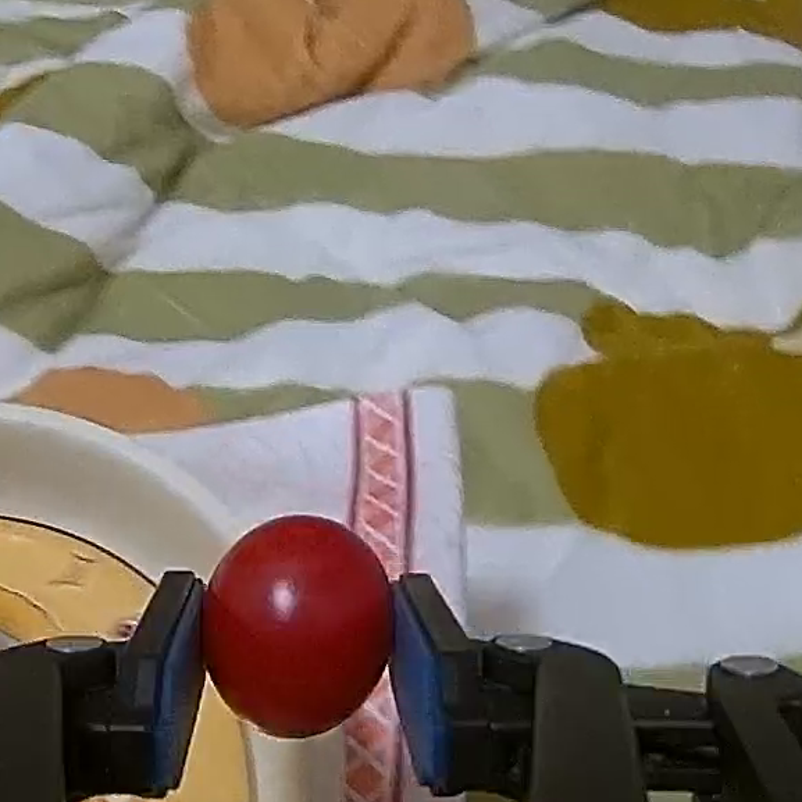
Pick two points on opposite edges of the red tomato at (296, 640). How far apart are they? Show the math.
Physical span ≈ 3.0 cm
Opposite edges: (296, 516), (296, 737)
Span in pixels = 737 − 516 = 221 px
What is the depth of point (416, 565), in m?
0.26
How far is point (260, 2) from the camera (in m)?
0.75
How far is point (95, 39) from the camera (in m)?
0.72
